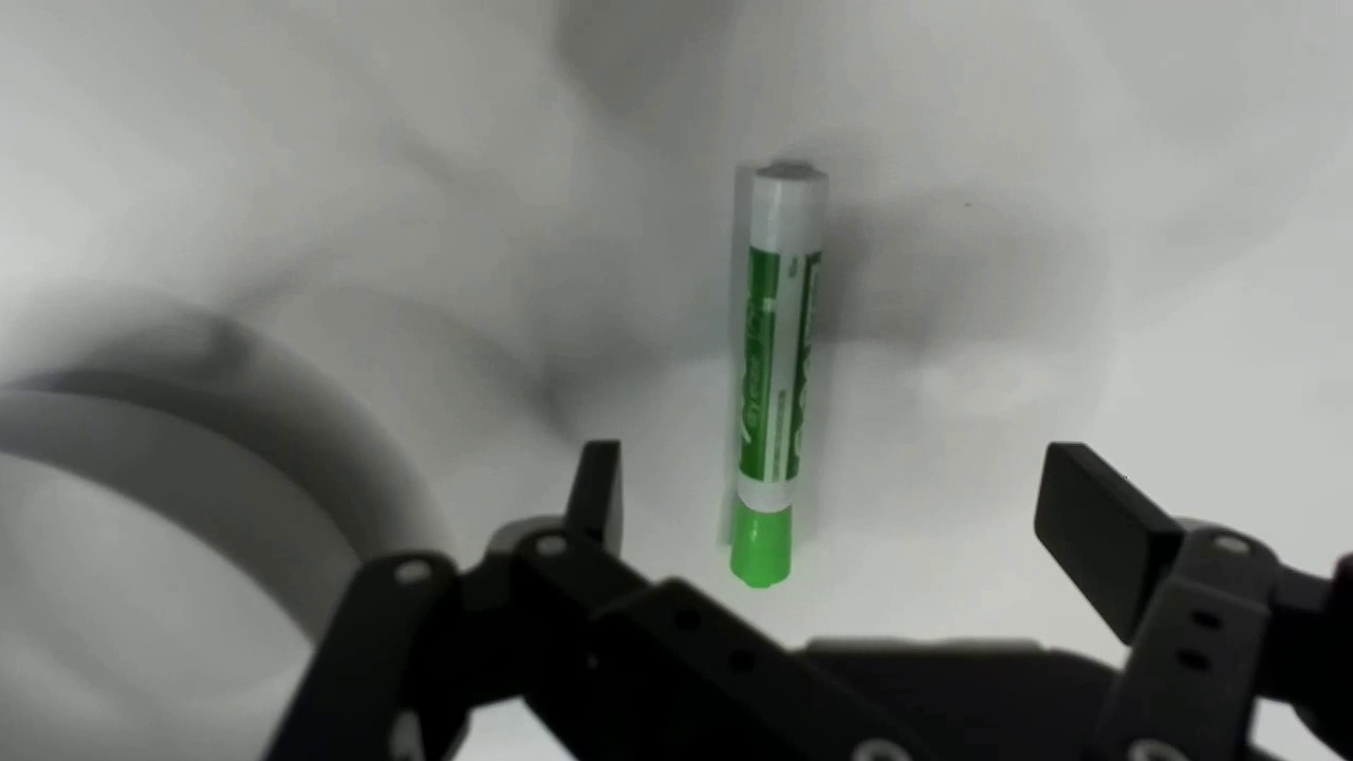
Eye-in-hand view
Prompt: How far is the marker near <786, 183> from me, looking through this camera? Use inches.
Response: Approx. 7.1 inches

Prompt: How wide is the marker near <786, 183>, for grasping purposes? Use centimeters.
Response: Approx. 1.7 centimeters

